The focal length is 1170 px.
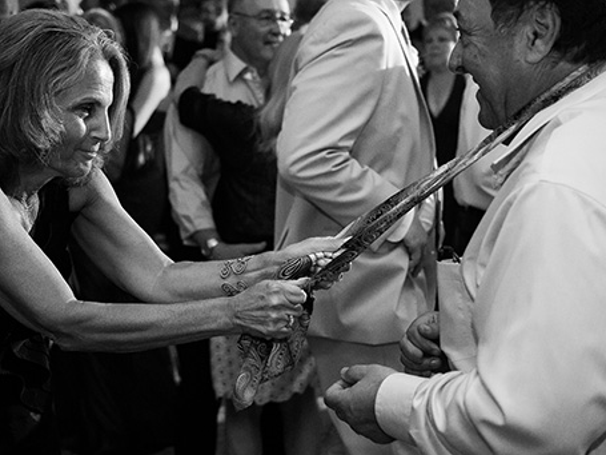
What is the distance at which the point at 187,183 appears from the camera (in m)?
4.03

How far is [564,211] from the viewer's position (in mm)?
1432

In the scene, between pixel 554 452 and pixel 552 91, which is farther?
pixel 552 91

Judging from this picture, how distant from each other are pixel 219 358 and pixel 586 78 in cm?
237

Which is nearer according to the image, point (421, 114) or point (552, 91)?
point (552, 91)

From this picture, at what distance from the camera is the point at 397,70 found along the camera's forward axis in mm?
2994

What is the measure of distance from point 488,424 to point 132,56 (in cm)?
352

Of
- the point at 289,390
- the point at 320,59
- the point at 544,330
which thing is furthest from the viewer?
the point at 289,390

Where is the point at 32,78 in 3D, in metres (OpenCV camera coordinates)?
(-0.47, -0.26, 2.02)

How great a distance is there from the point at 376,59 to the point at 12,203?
115cm

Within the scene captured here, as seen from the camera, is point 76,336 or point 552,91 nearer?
point 552,91

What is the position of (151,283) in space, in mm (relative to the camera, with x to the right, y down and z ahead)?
(-311, 115, 2387)

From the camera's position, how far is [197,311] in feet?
6.77

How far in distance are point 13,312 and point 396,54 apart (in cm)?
136

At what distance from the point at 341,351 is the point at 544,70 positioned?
1492mm

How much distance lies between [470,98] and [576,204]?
2544mm

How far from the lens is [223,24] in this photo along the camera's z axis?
644 centimetres

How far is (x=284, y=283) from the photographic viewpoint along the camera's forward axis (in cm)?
200

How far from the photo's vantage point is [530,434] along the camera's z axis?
4.58 feet

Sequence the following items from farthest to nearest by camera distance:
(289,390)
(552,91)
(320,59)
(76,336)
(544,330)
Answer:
(289,390)
(320,59)
(76,336)
(552,91)
(544,330)

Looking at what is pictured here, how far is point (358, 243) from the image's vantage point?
1876 mm

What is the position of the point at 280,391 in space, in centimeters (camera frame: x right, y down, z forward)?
(-7, 51, 365)

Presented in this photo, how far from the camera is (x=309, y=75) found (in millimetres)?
2958
